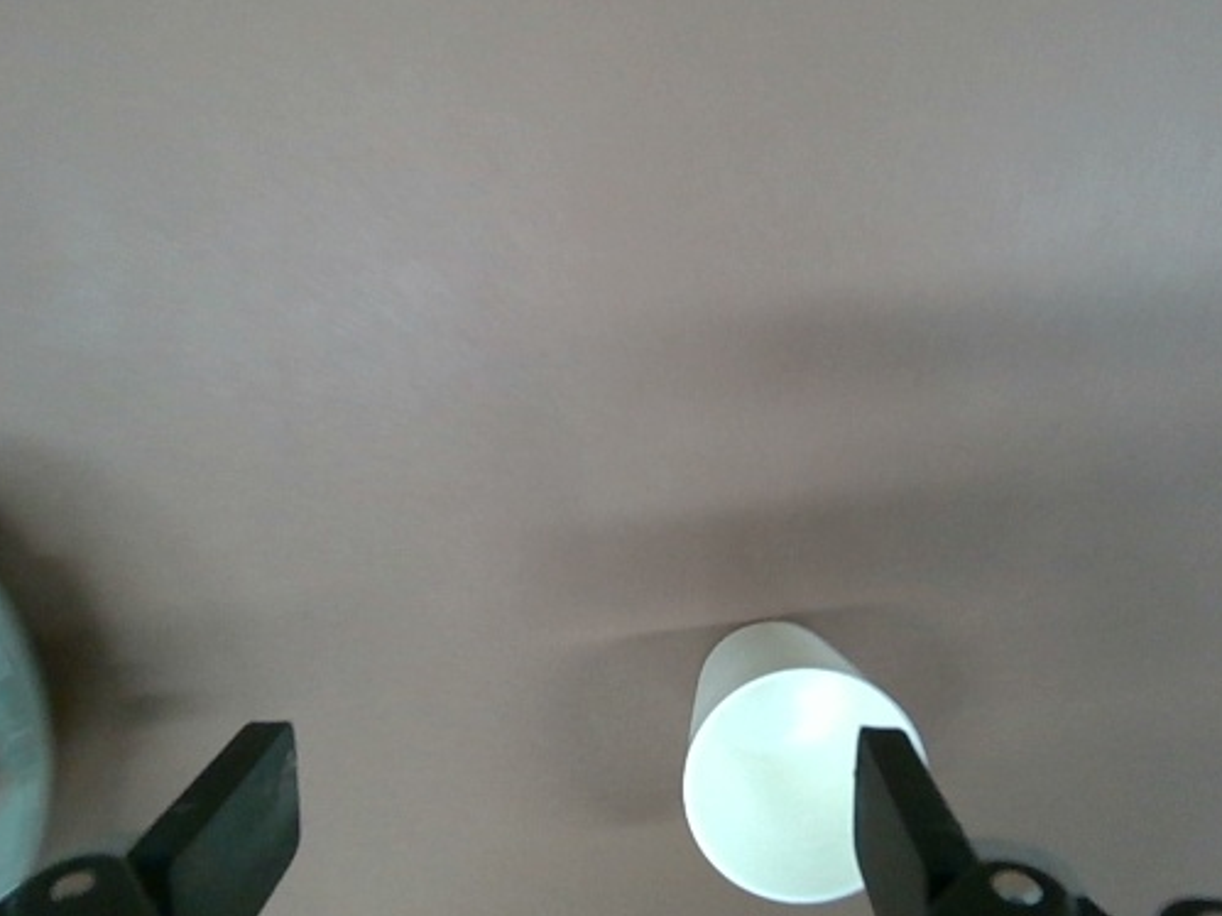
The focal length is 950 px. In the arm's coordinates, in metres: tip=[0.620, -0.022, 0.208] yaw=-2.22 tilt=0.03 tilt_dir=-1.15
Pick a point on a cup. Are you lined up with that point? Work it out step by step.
Cup: pixel (779, 792)
Where the gripper would land: (601, 543)
Gap right in the image ≈ 0.059 m
Gap up in the image ≈ -0.069 m
Image right, in the arm's axes = (cos(yaw), sin(yaw)) = (cos(-2.22), sin(-2.22)) = (-0.605, -0.797)
Image up, in the arm's axes = (-sin(yaw), cos(yaw)) = (0.797, -0.605)
Move = gap right × image right + gap up × image up = 0.059 × (-0.605, -0.797) + (-0.069) × (0.797, -0.605) = (-0.091, -0.005) m
Target = tip + move = (0.620, -0.022) + (-0.091, -0.005) = (0.529, -0.027) m
Length of the move = √((-0.091)² + (-0.005)²) = 0.091 m
Lined up (within 0.02 m)? 0.091 ≥ 0.02, so no
